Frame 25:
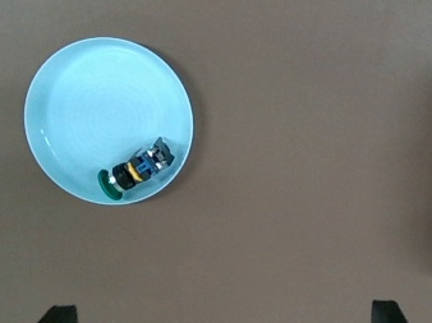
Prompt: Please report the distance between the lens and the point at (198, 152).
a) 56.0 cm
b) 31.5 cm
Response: a

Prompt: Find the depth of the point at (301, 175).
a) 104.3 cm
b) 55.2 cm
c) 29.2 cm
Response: b

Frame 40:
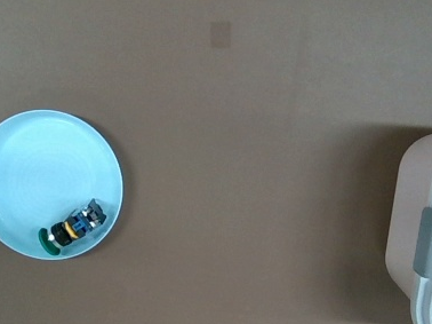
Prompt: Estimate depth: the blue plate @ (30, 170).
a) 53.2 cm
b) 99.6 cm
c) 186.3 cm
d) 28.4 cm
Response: a

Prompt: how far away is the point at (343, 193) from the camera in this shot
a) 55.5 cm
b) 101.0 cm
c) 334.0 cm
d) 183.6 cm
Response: a

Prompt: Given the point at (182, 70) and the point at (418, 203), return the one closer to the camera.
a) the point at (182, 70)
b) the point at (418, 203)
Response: b

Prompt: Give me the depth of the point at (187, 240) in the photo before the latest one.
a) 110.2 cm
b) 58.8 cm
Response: b

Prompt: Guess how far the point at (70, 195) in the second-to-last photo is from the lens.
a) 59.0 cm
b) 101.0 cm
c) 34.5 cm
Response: a

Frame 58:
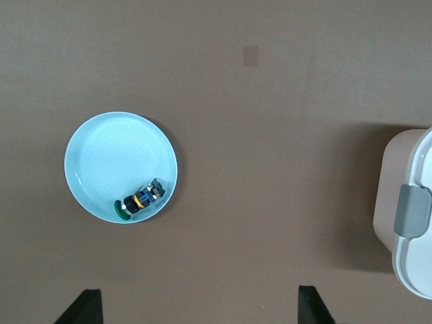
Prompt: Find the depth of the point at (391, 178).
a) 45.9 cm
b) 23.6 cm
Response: a

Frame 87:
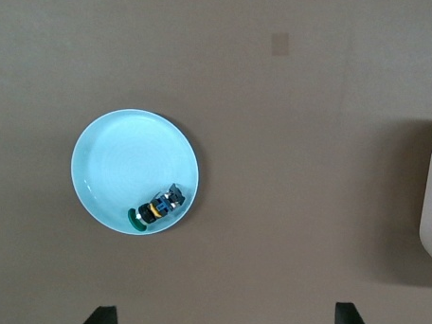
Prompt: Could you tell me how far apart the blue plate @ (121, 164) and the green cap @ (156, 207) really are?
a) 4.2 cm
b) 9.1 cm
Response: b

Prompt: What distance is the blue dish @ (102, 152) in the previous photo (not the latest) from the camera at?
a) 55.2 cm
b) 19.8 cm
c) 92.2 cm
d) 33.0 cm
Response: a

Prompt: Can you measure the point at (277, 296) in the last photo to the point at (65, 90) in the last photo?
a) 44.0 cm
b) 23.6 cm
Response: a

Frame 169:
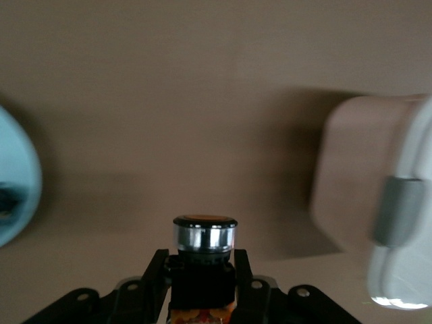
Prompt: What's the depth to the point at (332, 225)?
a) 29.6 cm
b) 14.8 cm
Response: a

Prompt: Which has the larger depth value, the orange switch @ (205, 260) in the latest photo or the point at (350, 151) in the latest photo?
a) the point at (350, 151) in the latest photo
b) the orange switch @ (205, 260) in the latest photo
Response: a

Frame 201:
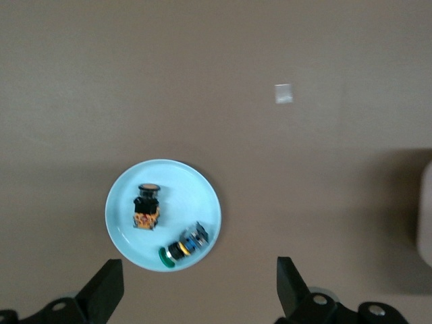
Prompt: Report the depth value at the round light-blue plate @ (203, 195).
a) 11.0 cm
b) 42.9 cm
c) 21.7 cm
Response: b

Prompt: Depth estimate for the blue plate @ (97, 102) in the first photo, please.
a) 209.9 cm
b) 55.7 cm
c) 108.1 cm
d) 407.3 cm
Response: b

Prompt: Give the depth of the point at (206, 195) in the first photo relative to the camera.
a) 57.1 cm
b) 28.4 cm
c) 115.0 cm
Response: a

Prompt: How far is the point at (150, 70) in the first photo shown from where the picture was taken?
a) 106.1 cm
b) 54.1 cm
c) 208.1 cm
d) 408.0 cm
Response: b

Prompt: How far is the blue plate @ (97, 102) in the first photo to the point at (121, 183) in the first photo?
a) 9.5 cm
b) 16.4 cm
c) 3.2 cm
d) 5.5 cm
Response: a

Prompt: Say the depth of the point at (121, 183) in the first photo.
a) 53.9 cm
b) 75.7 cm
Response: a

